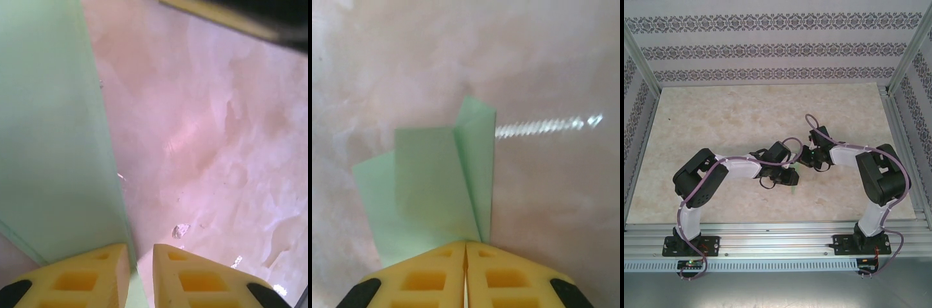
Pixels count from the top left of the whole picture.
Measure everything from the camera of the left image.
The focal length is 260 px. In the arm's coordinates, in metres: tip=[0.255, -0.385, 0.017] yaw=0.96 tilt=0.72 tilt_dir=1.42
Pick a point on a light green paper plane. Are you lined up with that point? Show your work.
Light green paper plane: pixel (14, 119)
Where the gripper would land if it went straight down: (131, 252)
Error right in the picture ≈ -0.038 m
Error up in the picture ≈ 0.049 m
Picture right, in the arm's axes = (cos(yaw), sin(yaw)) = (cos(0.96), sin(0.96)) = (0.574, 0.819)
Picture up, in the arm's axes = (-sin(yaw), cos(yaw)) = (-0.819, 0.574)
Move = error right × picture right + error up × picture up = -0.038 × (0.574, 0.819) + 0.049 × (-0.819, 0.574) = (-0.062, -0.003) m
Goal = tip + move = (0.255, -0.385) + (-0.062, -0.003) = (0.193, -0.388) m
Length of the move = √((-0.062)² + (-0.003)²) = 0.062 m
Lined up (within 0.02 m)? 0.062 ≥ 0.02, so no
